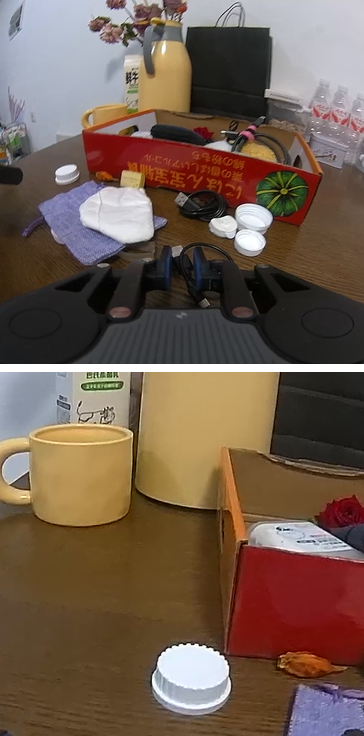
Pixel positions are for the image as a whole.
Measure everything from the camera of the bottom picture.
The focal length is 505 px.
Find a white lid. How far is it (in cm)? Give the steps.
Position in the image: (192, 679)
Edge pixels: (151, 679), (230, 679)
Size in the image = 230 − 151 = 79 px
True size ≈ 4.0 cm
Distance = focal length × true size ÷ size in the image = 505 × 4.0 ÷ 79 = 25.6 cm
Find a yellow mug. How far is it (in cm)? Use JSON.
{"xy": [79, 474], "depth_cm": 41.3}
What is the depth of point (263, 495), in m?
0.47
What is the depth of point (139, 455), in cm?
51.0
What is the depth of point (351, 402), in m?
0.55
